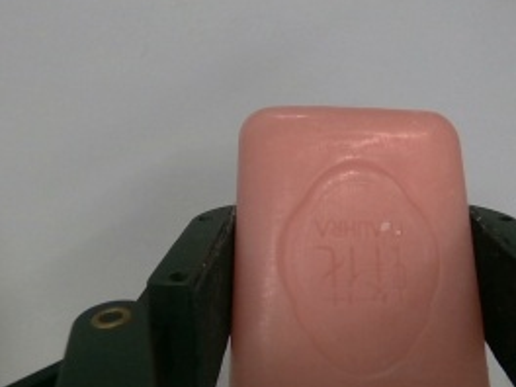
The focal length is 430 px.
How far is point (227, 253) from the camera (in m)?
0.080
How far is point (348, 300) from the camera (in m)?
0.073
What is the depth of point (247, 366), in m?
0.072
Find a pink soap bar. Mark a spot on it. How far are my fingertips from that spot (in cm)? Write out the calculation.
Where the fingertips would meet: at (341, 241), depth ≈ 11.4 cm
Pink soap bar: at (358, 368), depth ≈ 7.1 cm
Forward = object depth - fingertip depth = 7.1 - 11.4 = -4.3 cm
Right of the fingertips ≈ -0.1 cm
Down from the fingertips ≈ 1.9 cm
Distance = √(forward² + right² + down²) = √((-4.3)² + (-0.1)² + 1.9²) = 4.7 cm
